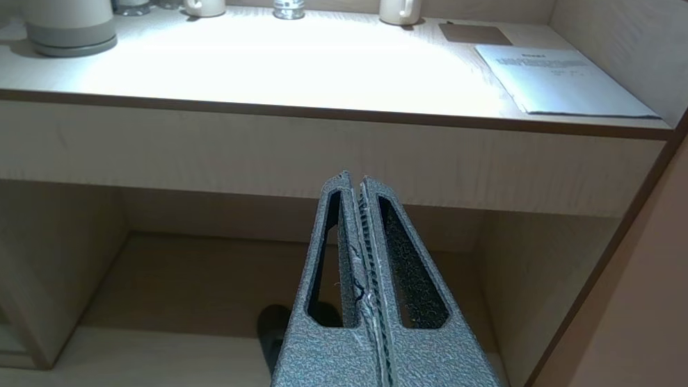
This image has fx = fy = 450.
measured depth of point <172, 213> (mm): 1438
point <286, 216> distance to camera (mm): 1438
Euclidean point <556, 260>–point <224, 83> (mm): 754
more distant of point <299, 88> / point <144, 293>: point <144, 293>
